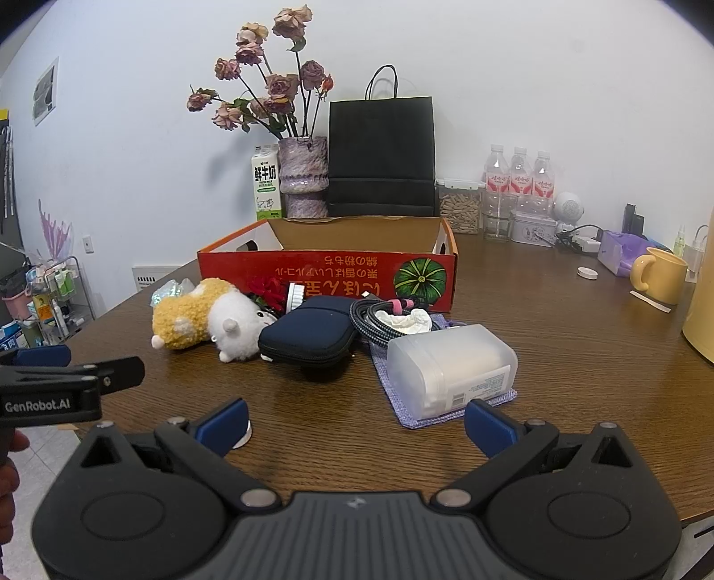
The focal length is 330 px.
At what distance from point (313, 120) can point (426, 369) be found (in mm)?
783

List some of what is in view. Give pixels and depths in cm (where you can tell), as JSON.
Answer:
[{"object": "red flower", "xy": [267, 287], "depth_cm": 35.6}, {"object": "small white cap", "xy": [246, 436]}, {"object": "navy zip pouch", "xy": [308, 332], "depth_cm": 26.6}, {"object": "yellow mug", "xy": [660, 274]}, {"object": "coiled braided cable", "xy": [375, 319]}, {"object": "purple tissue pack", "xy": [618, 252], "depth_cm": 49.5}]

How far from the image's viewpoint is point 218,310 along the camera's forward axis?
1.015 ft

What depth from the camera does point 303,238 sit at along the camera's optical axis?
1.981 feet

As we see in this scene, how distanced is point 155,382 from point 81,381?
175mm

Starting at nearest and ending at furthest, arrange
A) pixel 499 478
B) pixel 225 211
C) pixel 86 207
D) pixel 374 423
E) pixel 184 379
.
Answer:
pixel 499 478 → pixel 374 423 → pixel 184 379 → pixel 225 211 → pixel 86 207

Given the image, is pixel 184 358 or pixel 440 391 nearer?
pixel 440 391

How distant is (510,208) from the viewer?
2.270ft

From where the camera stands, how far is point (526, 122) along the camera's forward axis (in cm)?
65.7

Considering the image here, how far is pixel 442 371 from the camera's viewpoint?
217mm

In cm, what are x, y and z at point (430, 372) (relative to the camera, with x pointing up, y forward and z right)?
(-3.3, 21.5, 4.8)

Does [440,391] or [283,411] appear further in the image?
[283,411]

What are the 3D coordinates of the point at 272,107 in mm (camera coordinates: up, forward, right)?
(488, 624, -193)

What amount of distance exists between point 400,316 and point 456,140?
26.09 inches

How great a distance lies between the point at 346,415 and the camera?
24.5 cm

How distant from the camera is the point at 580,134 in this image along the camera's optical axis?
24.42 inches

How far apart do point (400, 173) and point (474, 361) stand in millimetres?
616

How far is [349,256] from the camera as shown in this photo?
1.206ft
